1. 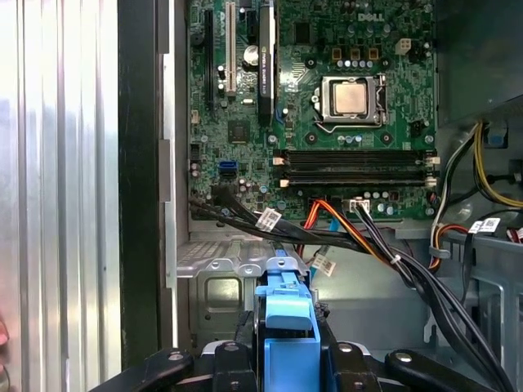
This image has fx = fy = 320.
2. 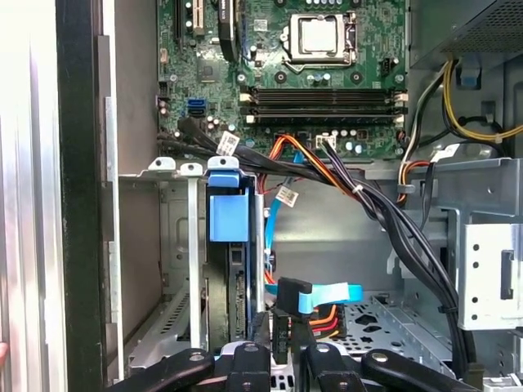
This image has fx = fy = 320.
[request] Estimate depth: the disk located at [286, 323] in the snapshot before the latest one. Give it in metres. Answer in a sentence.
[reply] It's 0.118 m away.
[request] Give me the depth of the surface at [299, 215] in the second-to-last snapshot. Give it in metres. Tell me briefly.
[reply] Estimated at 0.317 m.
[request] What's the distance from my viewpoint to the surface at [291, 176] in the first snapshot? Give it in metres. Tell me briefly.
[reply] Approximately 0.308 m.
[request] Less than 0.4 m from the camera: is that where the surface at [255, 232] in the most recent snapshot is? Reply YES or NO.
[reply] YES
